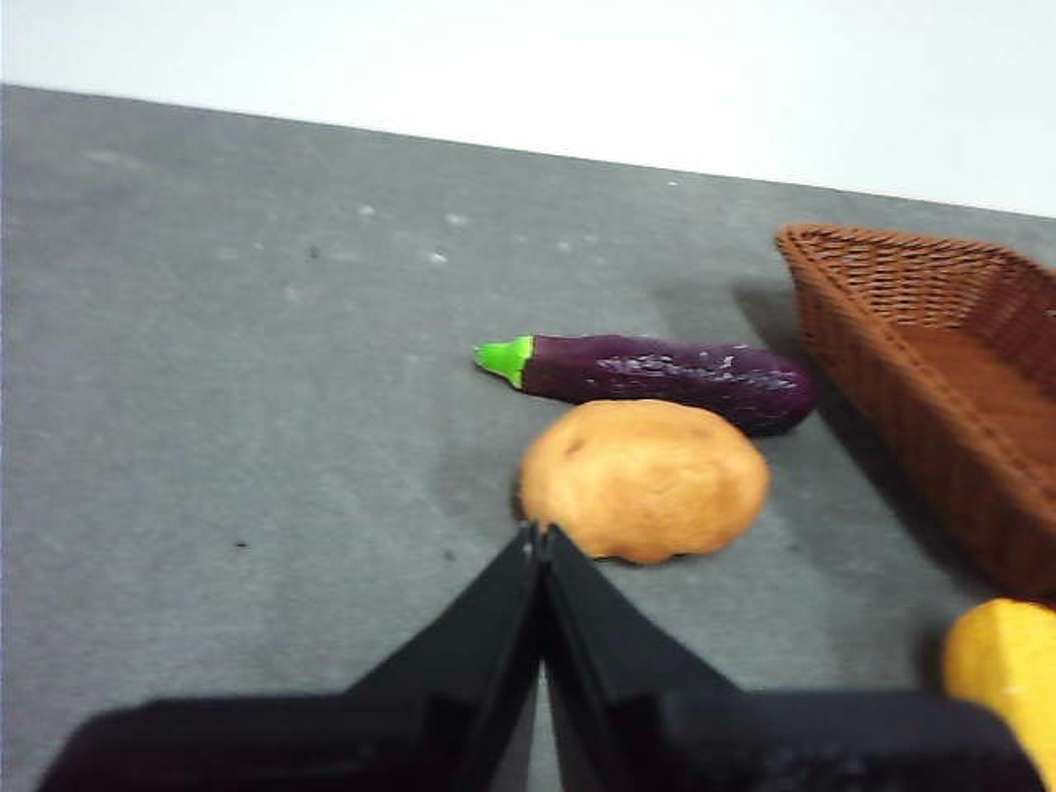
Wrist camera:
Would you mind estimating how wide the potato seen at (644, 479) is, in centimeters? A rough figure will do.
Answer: It measures about 6 cm.
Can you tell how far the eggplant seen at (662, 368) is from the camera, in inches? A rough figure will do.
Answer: Roughly 14 in.
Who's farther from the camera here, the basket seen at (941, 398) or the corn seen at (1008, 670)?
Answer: The basket lies farther out.
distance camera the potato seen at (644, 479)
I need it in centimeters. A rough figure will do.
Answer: About 26 cm from the camera.
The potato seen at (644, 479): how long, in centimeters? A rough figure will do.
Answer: It measures roughly 9 cm.
